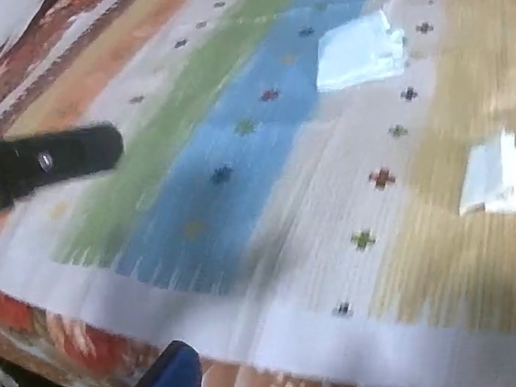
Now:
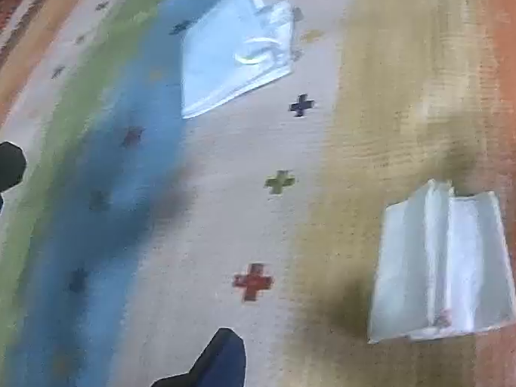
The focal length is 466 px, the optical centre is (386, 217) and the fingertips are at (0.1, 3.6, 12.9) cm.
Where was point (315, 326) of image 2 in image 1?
[424, 203]
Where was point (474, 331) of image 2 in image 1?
out of view
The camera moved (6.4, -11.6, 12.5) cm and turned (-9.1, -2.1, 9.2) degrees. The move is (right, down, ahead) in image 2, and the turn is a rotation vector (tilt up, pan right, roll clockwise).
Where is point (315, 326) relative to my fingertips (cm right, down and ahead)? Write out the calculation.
Same point in image 1: (424, 203)
Lens distortion: small
Without the rotation = (424, 203) rotated by (9.1, 2.1, -9.2) degrees = (433, 121)
Disparity in y = 121 - 326 = -205 px
Pixels from centre = 121 - 217 = -96 px
Depth = (focal length * move down - pixels from centre * move ahead) / disparity = (466 * (-11.6) - (-96) * 12.5) / (-205) = (-5405.6 - (-1200)) / (-205) = -4205.6 / (-205) = 20.5 cm
Right of the camera = (x - centre x) * depth / focal length = (315 - 386) * 20.5 / 466 = -3.1 cm
Down from the camera = (y - centre y) * depth / focal length = (326 - 217) * 20.5 / 466 = 4.8 cm
From the fingertips = (right, down, depth) - fingertips = (-3.1, 4.8, 20.5) - (0.1, 3.6, 12.9) = (-3.2, 1.2, 7.6) cm
If I closed now, would that point be between the fingertips? no
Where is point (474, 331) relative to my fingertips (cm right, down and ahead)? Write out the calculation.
Same point in image 1: out of view, so can't triangulate
Depth: about 17.7 cm
Right of the camera: about 3.4 cm
Down from the camera: about 4.5 cm
From the fingertips = (right, down, depth) - fingertips = (3.4, 4.5, 17.7) - (0.1, 3.6, 12.9) = (3.3, 0.9, 4.8) cm
If I closed now, would that point be between the fingertips? no
